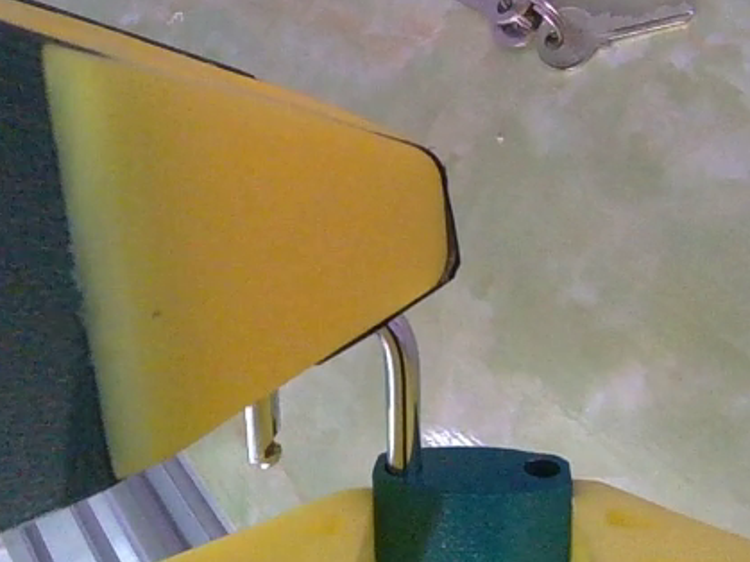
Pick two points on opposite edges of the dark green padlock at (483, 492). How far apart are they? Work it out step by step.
Actual size ~ 2.4 cm
Edges: (373, 492), (571, 492)
Apparent size = 571 - 373 = 198 px
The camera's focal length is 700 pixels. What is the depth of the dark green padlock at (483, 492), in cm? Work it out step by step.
Depth = focal length * actual size / apparent size = 700 * 2.4 / 198 = 8.5 cm
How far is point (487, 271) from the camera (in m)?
0.18
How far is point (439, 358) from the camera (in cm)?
18.8
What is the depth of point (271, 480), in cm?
21.3
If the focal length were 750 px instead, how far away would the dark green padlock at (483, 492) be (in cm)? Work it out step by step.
Depth = focal length * actual size / apparent size = 750 * 2.4 / 198 = 9.1 cm
